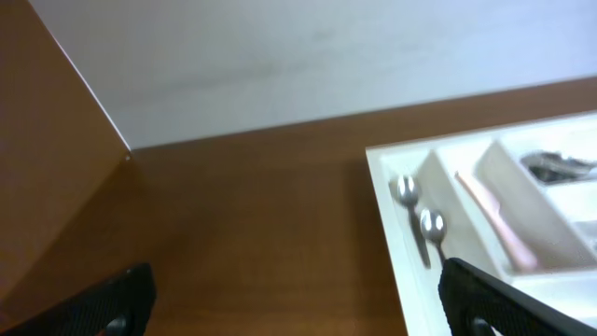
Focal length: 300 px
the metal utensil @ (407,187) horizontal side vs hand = right
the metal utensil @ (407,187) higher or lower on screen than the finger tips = higher
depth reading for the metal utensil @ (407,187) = 16.6 in
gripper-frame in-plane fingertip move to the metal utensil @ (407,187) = right: 5.9 in, then down: 5.4 in
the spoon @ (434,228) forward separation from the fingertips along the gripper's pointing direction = 9.1 in
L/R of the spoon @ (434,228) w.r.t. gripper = right
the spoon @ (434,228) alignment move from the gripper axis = right: 6.5 in, then down: 6.2 in
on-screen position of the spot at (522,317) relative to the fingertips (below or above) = below
